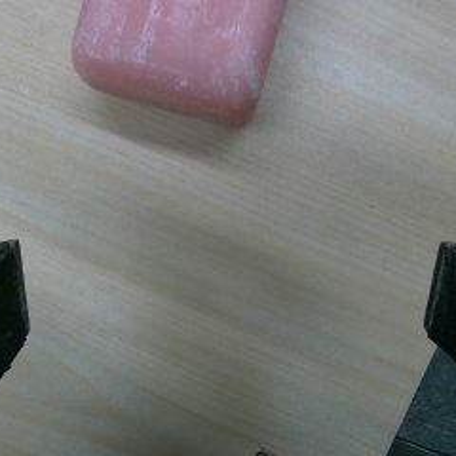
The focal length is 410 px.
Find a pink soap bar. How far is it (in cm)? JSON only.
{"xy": [173, 54], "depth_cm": 10.8}
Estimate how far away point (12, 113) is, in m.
0.139
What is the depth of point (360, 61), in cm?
13.6
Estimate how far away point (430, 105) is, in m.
0.136
